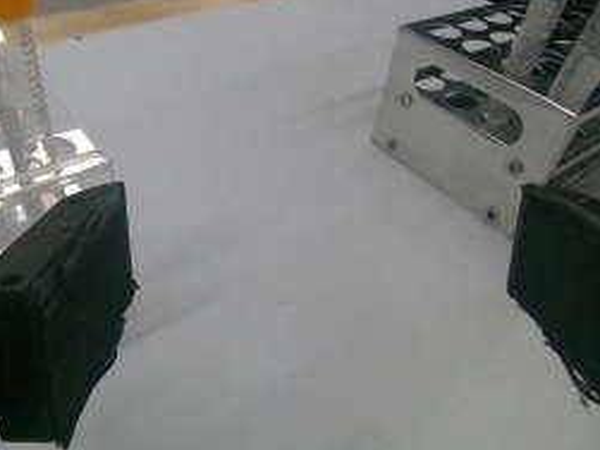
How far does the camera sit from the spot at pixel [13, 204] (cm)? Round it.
15 centimetres
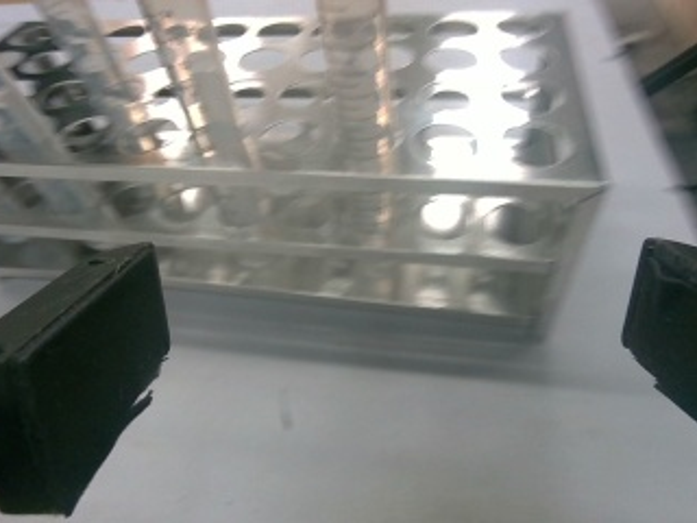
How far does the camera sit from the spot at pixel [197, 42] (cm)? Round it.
12 centimetres
